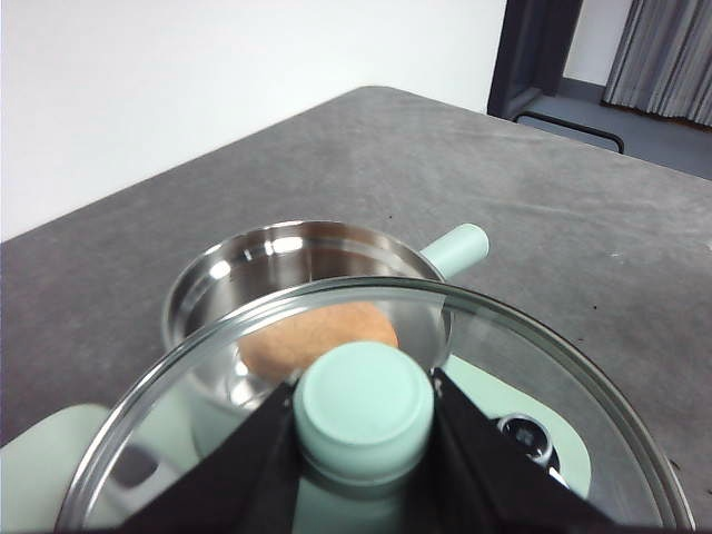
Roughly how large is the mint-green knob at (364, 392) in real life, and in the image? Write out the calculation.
Actual span: about 3.1 cm
Endpoints: (364, 342), (364, 485)
Span in pixels = 485 - 342 = 143 px
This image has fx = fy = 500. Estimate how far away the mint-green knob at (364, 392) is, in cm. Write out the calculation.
Depth = focal length * actual span / span in pixels = 500 * 3.1 / 143 = 10.8 cm
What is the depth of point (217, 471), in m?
0.080
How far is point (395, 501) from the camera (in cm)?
10.7
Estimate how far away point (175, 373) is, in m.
0.166
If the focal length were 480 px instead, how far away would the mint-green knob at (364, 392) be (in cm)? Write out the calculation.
Depth = focal length * actual span / span in pixels = 480 * 3.1 / 143 = 10.4 cm
